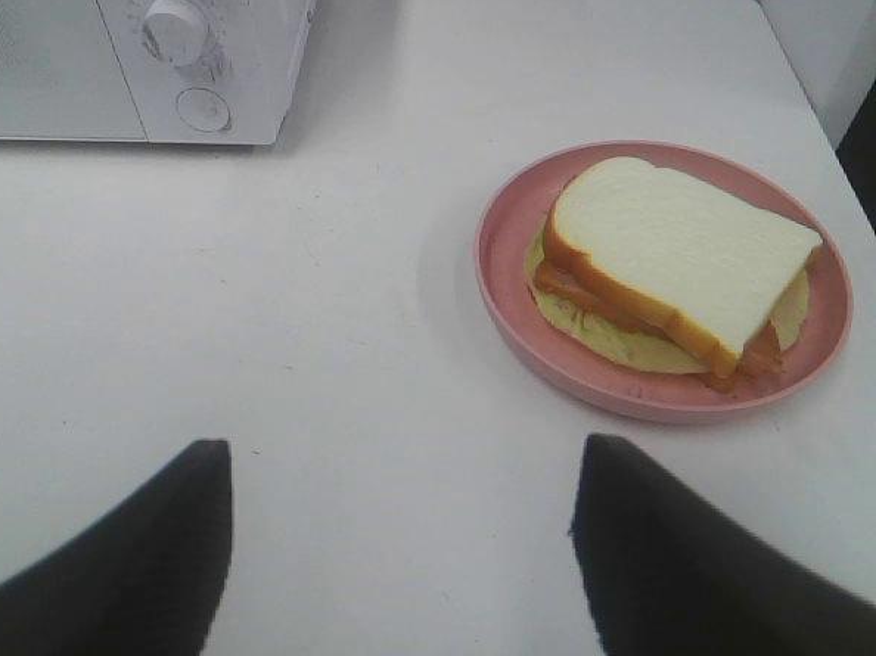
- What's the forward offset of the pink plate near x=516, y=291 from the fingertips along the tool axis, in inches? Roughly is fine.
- 12 inches
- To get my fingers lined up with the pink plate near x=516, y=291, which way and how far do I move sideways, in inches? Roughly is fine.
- right by 3 inches
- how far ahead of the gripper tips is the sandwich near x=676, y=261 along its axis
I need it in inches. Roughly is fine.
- 11 inches
